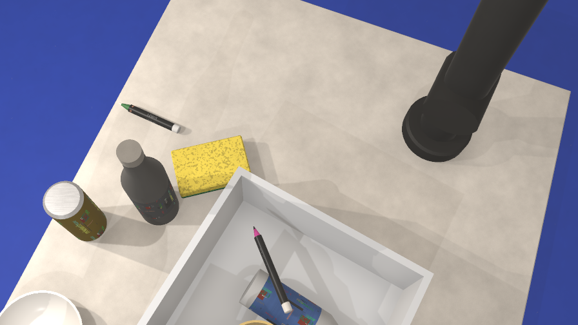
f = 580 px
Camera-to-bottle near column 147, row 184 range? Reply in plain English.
As far as I can tell, the bottle near column 147, row 184 is 745 mm from the camera.
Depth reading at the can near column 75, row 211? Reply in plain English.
In this image, the depth of the can near column 75, row 211 is roughly 758 mm.
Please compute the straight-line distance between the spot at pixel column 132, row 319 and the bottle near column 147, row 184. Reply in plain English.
The distance separating the spot at pixel column 132, row 319 and the bottle near column 147, row 184 is roughly 226 mm.
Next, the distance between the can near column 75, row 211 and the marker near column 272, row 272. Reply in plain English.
Measured in 3D, the distance from the can near column 75, row 211 to the marker near column 272, row 272 is 275 mm.
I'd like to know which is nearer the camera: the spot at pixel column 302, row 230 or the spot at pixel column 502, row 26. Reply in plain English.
Of the two, the spot at pixel column 302, row 230 and the spot at pixel column 502, row 26, the one nearest the camera is the spot at pixel column 502, row 26.
